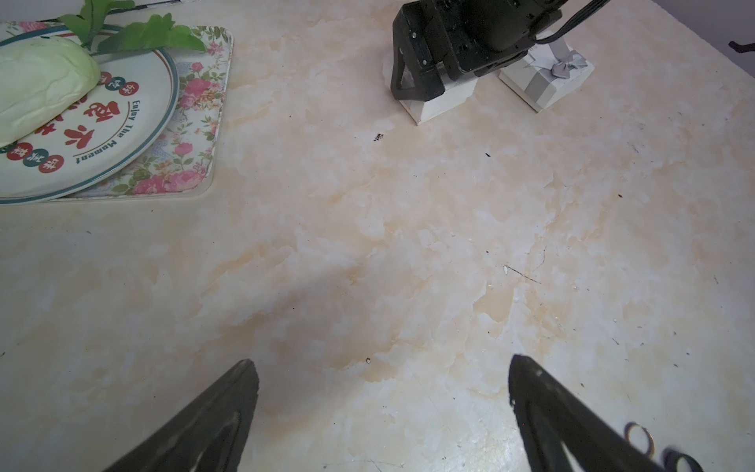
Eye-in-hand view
How far apart sideways are the gripper tips and the floral tray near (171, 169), and in what direction (metres)? No need to be exact.
left by 0.20
Should the TCP slide left or right to align with the white box near (528, 76)?
right
Hey, is the plate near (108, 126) within 0.1 metres of your fingertips right now? True or false?
False
Vertical offset of the white box near (528, 76) w.r.t. gripper axis, end-effector frame. (Unit: metres) No need to be exact.
up by 0.09
